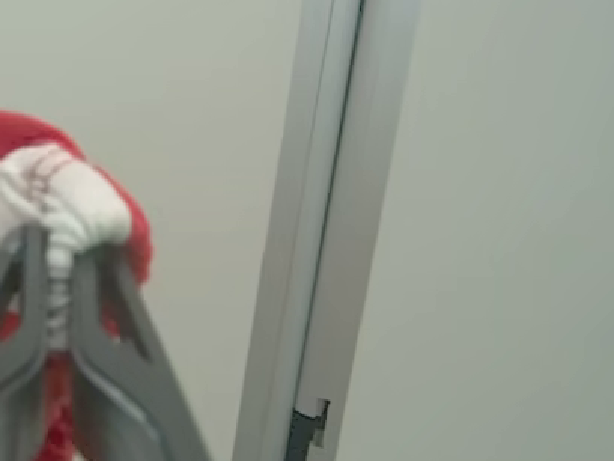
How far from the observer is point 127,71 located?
1.724 ft

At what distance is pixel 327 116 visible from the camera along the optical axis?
0.52 m

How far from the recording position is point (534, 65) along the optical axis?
0.51m

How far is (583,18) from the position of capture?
0.51 meters

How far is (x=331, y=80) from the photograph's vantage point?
521mm

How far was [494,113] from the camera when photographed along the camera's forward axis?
51.6 centimetres

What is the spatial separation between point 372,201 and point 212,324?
0.14 meters

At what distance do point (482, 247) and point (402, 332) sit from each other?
74 millimetres

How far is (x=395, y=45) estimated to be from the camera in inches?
20.33

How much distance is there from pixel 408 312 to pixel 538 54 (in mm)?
179

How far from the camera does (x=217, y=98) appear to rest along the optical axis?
524 millimetres

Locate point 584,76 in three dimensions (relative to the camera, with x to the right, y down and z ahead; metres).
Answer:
(0.161, -0.094, 0.511)

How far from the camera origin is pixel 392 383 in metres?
0.53

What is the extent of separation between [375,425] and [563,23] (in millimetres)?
280

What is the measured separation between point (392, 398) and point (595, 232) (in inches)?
6.32

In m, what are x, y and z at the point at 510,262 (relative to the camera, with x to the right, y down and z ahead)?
(0.122, 0.019, 0.523)

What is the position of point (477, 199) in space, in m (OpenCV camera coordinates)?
(0.103, -0.021, 0.522)

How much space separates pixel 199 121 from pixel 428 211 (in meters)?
0.16
